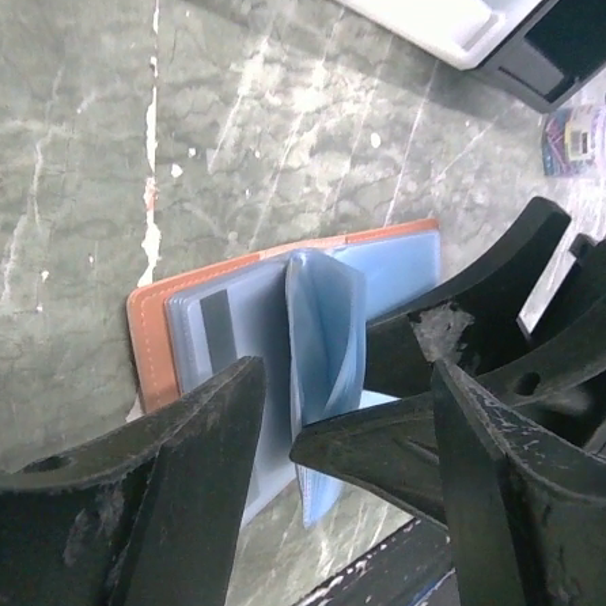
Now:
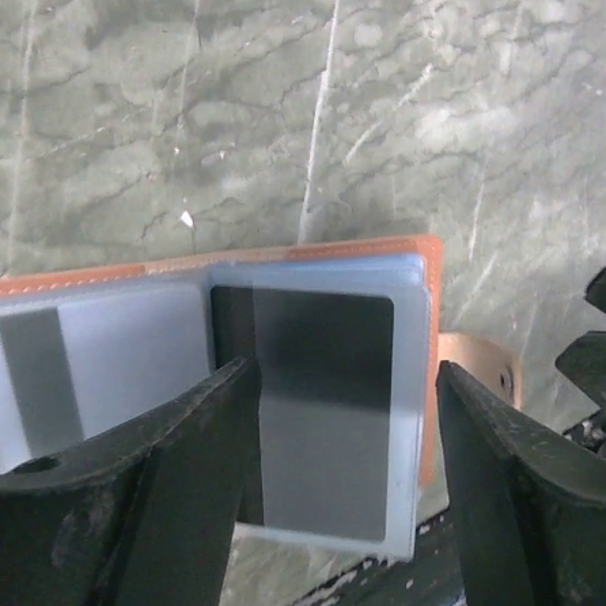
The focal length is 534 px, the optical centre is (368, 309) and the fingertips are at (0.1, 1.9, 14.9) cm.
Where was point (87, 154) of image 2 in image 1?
[293, 212]
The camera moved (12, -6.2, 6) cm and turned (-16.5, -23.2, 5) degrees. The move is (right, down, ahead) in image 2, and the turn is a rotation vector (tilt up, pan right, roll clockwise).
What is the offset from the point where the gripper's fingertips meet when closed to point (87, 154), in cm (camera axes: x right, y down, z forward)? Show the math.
Match in image 1: (293, 212)
Lens distortion: small
Corrected for the turn = (293, 212) rotated by (16.5, 23.2, -5) degrees = (501, 31)
Parallax in x = 501 − 87 = 414 px
Pixels from centre = 501 − 368 = 133 px
Depth = (focal length × move right − pixels from centre × move ahead) / parallax = (534 × 12 − 133 × 6) / 414 = (6408 − 798) / 414 = 5610 / 414 = 13.6 cm
Right of the camera = (x − centre x) × depth / focal length = (87 − 368) × 13.6 / 534 = -7.2 cm
Down from the camera = (y − centre y) × depth / focal length = (154 − 309) × 13.6 / 534 = -3.9 cm
Offset = (right, down, depth) − fingertips = (-7.2, -3.9, 13.6) − (0.1, 1.9, 14.9) = (-7.3, -5.8, -1.3) cm
Between the fingers? no
